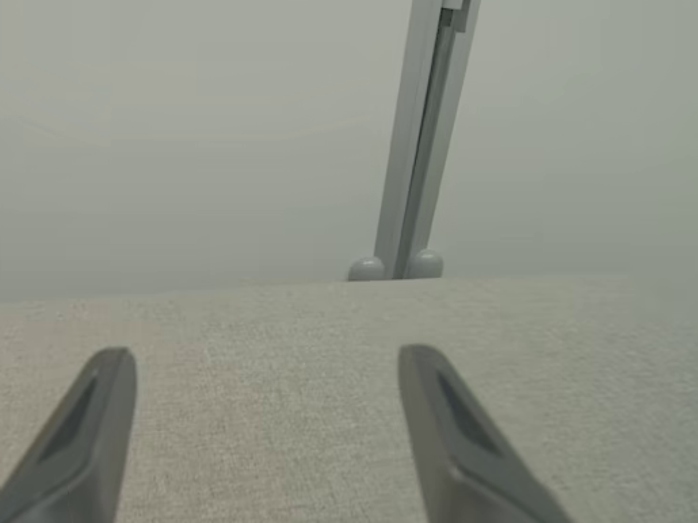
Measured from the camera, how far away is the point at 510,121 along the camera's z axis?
71.4 centimetres

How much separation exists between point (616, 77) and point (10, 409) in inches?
26.26

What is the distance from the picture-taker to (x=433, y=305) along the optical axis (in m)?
0.387

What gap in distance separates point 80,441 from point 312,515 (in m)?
0.163

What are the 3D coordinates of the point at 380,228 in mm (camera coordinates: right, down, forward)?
(32, -34, 720)

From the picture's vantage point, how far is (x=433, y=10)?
636mm

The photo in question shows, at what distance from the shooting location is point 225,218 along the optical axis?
0.657 metres

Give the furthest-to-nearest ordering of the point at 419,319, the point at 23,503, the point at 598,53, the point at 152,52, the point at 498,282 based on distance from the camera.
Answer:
the point at 598,53
the point at 152,52
the point at 498,282
the point at 419,319
the point at 23,503

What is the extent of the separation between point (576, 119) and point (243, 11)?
0.367 metres

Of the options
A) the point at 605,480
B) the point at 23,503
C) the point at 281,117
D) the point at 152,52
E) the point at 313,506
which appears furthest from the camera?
the point at 281,117

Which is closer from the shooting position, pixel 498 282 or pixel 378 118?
pixel 498 282

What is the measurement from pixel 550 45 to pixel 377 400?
51.4 centimetres

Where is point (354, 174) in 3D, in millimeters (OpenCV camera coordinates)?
(4, -86, 680)

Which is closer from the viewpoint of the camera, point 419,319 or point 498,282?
point 419,319

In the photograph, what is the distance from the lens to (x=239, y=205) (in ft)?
2.148

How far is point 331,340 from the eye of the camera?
0.335 meters

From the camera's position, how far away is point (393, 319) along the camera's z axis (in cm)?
36.5

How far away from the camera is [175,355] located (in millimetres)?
310

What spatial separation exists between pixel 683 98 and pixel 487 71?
23.4 centimetres

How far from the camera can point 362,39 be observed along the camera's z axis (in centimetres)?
62.2

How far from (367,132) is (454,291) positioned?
29.6 centimetres

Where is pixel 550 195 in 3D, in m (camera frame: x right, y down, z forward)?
(0.221, -0.071, 0.769)

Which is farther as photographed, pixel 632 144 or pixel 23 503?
pixel 632 144
